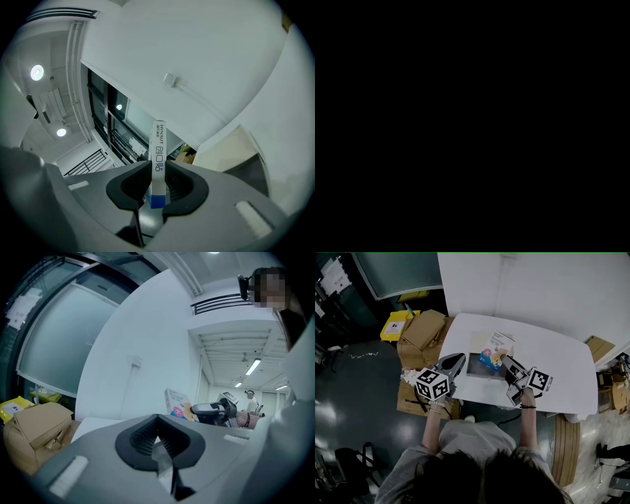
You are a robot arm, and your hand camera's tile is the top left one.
* **camera depth of the spot at pixel <221, 88>:** 37 centimetres
* **the spot at pixel <163, 166> distance from viewpoint:** 10 centimetres
* **distance camera to the spot at pixel <110, 133>:** 240 centimetres
* **distance camera to the spot at pixel <212, 82>:** 38 centimetres
